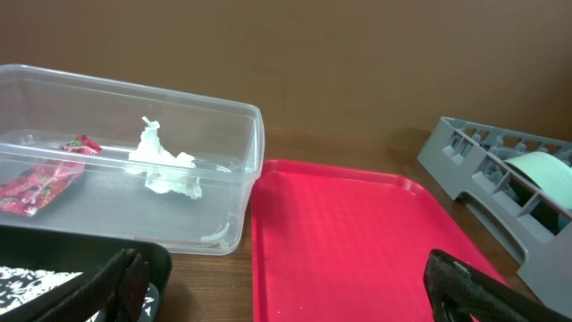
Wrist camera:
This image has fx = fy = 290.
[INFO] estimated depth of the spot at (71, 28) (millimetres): 484
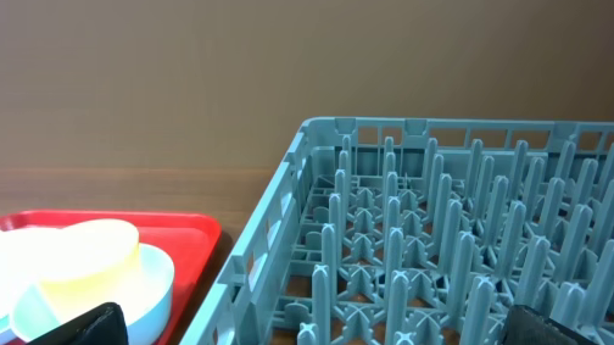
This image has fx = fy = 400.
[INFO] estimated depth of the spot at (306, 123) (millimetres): 527
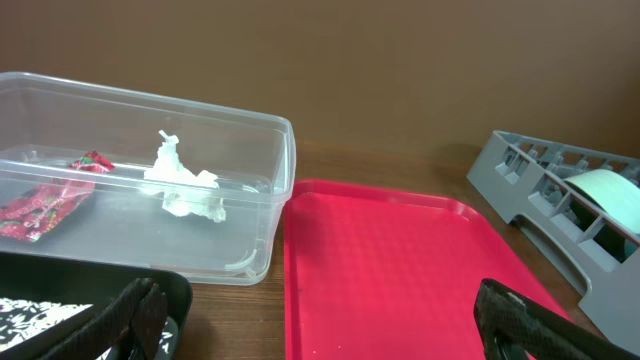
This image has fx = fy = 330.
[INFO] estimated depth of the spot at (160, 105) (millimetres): 378
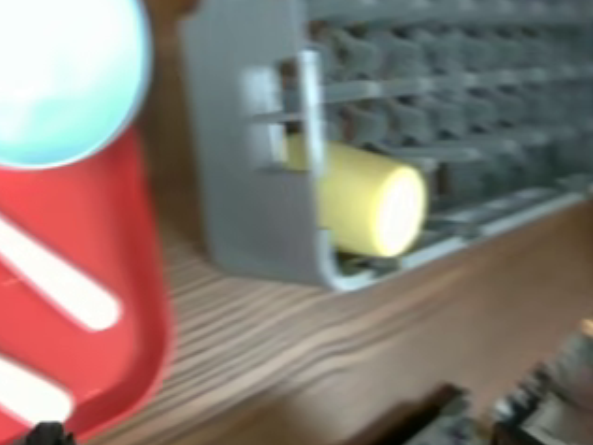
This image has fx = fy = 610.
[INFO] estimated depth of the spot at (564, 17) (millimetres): 608
